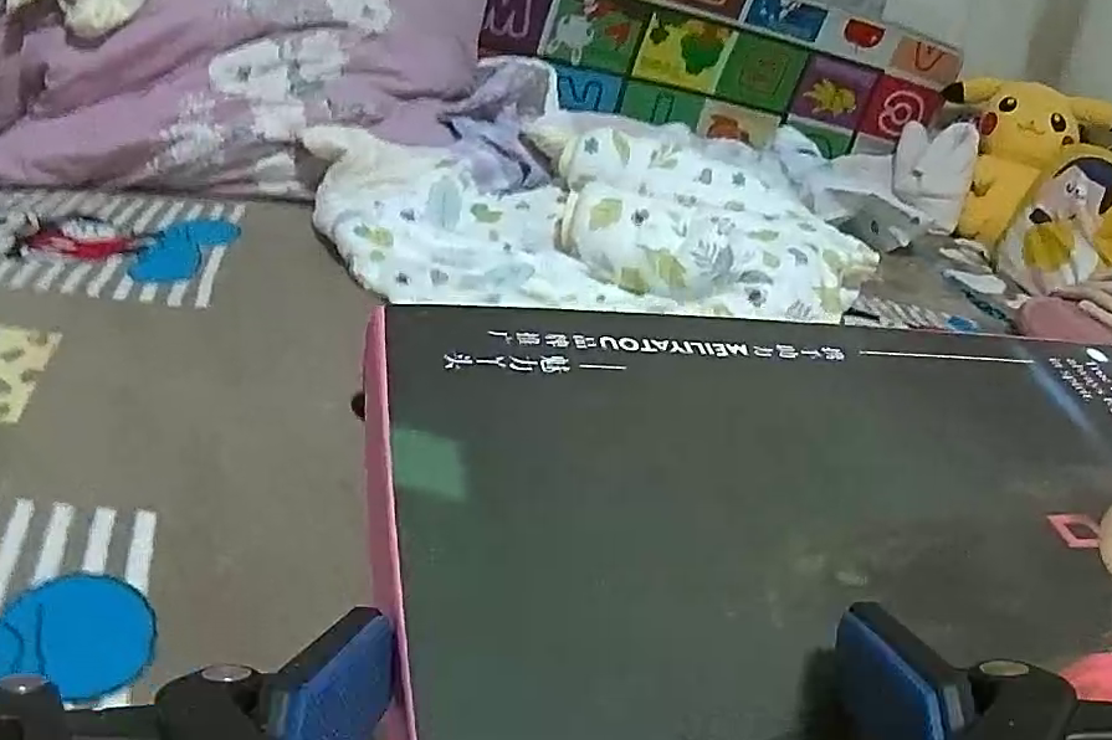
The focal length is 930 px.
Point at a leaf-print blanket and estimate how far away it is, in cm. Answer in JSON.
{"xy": [650, 219], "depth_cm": 91.5}
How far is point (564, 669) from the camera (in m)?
0.149
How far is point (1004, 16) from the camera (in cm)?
185.8
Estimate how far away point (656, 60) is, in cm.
167.8
